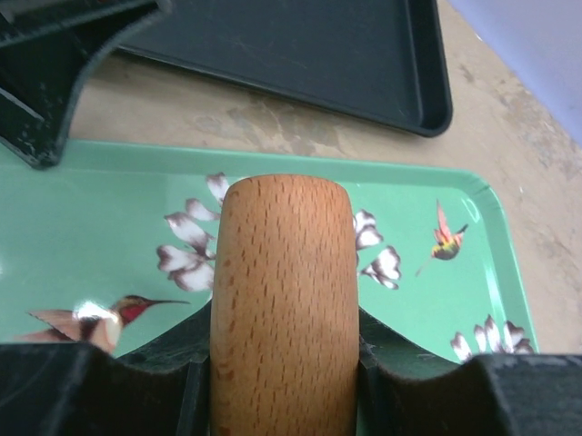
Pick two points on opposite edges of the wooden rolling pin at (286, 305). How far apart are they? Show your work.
Real span ~ 3.4 cm
Edge pixels: (212, 305), (357, 305)
Span in the image = 357 - 212 = 145 px
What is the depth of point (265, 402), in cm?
8.0
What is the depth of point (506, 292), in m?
0.349
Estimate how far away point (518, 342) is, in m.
0.340
